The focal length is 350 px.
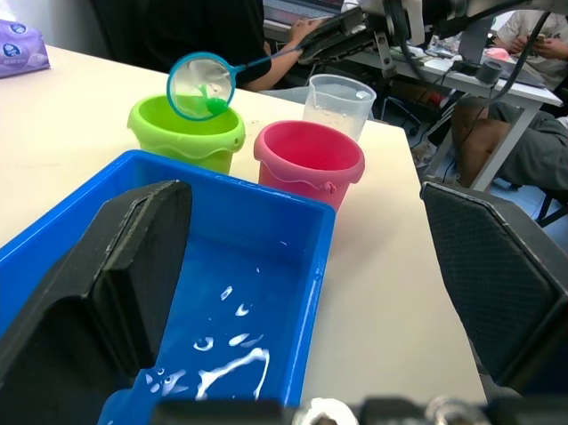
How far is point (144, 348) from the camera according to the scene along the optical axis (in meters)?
0.068

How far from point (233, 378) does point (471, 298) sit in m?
0.197

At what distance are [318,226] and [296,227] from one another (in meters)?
0.022

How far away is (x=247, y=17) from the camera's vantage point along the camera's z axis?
88.0 cm

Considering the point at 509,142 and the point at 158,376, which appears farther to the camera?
the point at 509,142

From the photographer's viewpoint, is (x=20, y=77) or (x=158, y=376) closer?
(x=158, y=376)

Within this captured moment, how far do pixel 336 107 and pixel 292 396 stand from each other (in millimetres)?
357

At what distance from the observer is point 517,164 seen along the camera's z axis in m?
1.156

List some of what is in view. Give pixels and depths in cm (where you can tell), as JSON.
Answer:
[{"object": "net", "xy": [201, 85]}, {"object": "cup", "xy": [338, 105], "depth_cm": 43.7}]

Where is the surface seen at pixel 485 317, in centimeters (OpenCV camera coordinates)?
(4.1, 2.2, 7.1)

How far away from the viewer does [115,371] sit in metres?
0.066

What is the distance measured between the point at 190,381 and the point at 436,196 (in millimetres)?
203

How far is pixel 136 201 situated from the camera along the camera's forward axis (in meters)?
0.072

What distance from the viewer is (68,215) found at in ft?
0.801

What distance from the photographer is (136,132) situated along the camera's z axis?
33.3cm

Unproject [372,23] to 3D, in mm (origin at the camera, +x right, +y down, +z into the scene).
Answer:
(86, -184, 337)

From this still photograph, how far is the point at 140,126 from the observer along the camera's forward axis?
32.8cm

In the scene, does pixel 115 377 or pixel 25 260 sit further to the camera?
pixel 25 260
